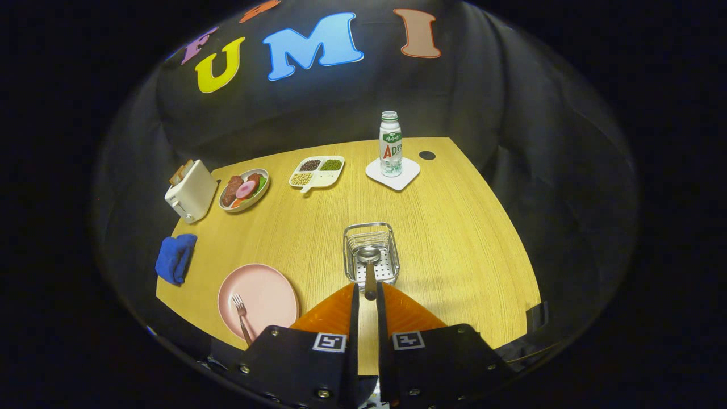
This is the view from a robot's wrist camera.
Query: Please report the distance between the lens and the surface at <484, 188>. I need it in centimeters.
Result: 44.6 cm
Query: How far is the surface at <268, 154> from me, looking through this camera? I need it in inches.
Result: 28.5 in
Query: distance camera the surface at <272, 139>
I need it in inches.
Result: 26.3 in
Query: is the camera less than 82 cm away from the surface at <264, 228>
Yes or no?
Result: Yes
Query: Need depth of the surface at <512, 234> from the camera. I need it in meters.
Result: 0.337 m
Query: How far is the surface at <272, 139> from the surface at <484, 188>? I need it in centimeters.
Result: 81.7 cm
